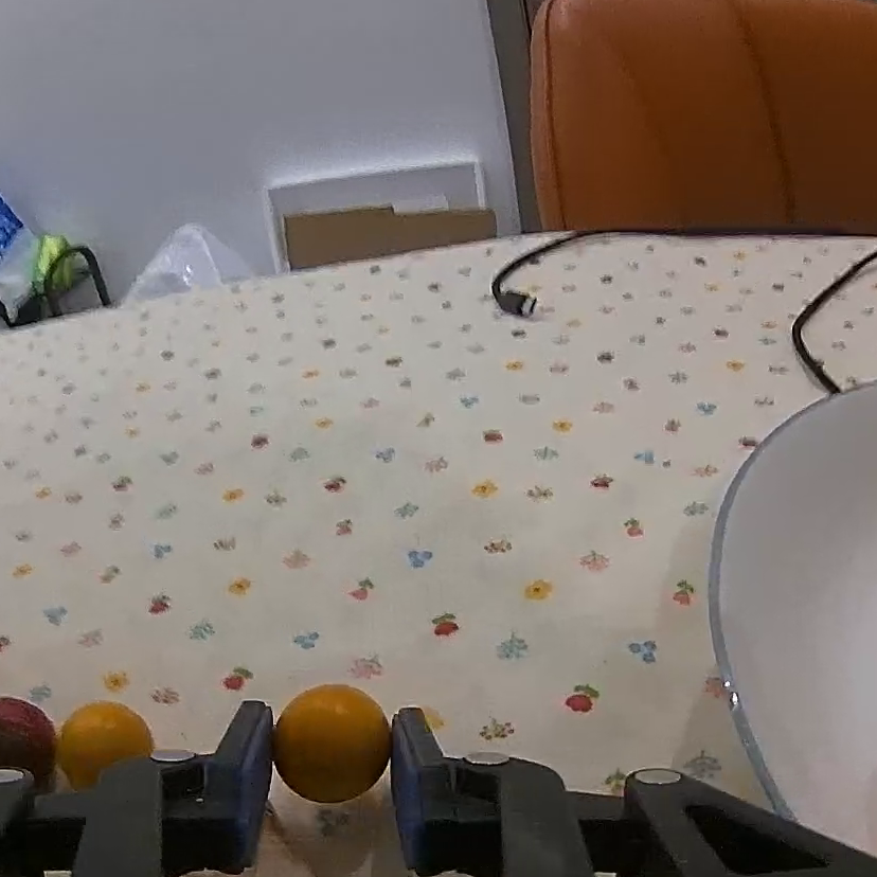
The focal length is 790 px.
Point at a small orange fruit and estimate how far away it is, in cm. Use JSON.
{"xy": [328, 734], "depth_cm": 13.2}
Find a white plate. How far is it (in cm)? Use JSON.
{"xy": [876, 667], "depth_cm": 15.4}
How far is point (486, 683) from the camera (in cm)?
18.9
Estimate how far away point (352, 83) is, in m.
1.429
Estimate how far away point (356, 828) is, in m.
0.164
